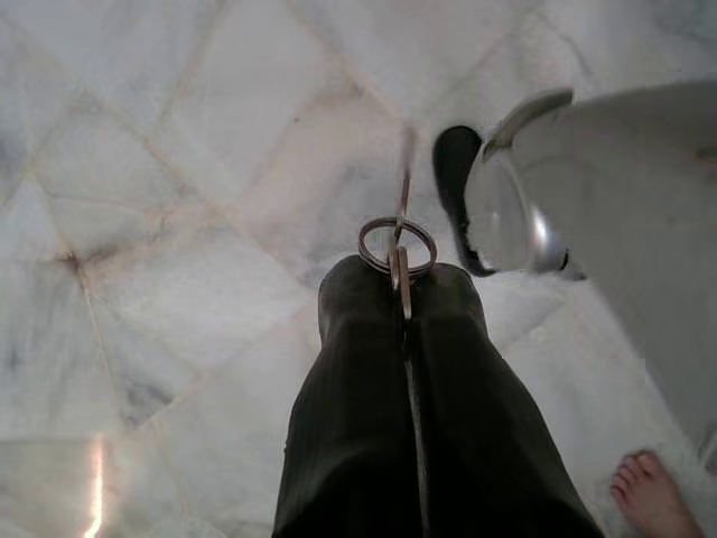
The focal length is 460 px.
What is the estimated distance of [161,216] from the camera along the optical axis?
2.011 feet

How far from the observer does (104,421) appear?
2.410 feet

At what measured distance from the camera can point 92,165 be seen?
1.960ft

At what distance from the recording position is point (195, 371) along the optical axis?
683 mm

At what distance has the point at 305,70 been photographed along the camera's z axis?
0.544m

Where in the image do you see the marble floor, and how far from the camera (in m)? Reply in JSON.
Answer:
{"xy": [168, 224], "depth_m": 0.616}

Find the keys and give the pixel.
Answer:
(399, 250)

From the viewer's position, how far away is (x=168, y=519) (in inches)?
31.60

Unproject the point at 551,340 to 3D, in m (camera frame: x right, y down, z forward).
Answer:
(0.257, 0.097, 0.613)

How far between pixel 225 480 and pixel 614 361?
0.630 m

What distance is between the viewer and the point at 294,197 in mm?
589

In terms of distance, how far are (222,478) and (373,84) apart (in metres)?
0.654

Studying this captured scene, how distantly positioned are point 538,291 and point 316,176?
0.324 metres

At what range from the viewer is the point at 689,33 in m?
0.506

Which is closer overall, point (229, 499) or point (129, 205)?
point (129, 205)

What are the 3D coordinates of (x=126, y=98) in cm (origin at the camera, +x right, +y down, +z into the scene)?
(-29.5, -21.4, 56.7)

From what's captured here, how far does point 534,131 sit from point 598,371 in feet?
1.715

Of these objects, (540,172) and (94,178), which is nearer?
(540,172)

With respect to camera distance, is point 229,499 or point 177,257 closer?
point 177,257
